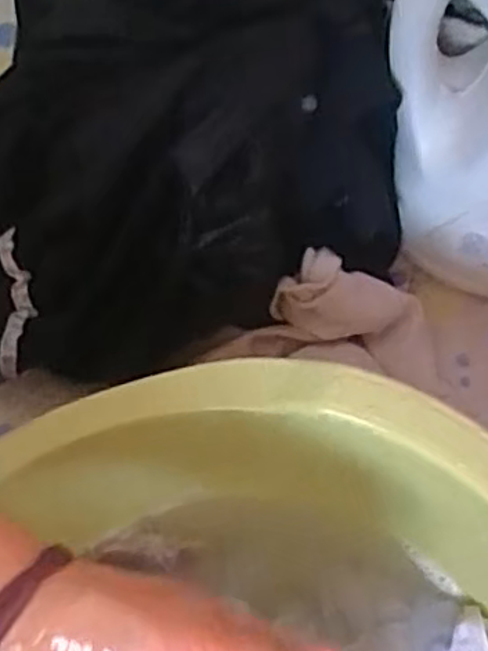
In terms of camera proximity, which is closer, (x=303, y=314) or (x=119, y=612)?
(x=119, y=612)

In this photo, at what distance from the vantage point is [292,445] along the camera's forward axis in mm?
410

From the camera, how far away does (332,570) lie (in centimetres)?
45.5

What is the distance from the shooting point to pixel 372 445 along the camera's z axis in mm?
382

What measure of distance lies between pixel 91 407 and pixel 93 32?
23.4 cm

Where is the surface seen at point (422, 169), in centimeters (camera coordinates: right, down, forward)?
(11.3, -9.7, 50.6)

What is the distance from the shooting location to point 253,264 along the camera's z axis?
0.507m

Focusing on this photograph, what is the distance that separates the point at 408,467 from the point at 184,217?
19.9 cm

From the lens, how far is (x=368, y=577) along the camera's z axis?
0.450 meters

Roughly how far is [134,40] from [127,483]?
0.810 ft

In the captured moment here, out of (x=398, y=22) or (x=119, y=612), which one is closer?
(x=119, y=612)

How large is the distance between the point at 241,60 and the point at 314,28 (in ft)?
0.157

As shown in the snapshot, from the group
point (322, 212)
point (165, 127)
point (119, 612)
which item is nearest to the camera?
point (119, 612)

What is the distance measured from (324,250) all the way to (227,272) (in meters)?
0.070

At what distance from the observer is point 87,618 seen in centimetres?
27.5

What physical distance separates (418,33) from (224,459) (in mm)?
254

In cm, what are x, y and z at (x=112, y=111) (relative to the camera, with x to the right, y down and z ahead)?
(-7.1, -11.8, 48.1)

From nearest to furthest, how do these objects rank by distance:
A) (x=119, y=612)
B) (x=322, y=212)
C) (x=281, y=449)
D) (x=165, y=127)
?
(x=119, y=612) → (x=281, y=449) → (x=165, y=127) → (x=322, y=212)

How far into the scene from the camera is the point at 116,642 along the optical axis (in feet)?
0.907

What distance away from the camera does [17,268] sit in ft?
1.713

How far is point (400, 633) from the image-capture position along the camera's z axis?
1.436 feet

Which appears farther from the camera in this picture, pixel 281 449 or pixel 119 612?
pixel 281 449

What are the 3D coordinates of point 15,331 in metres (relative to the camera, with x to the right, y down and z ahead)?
(-0.139, 0.006, 0.521)
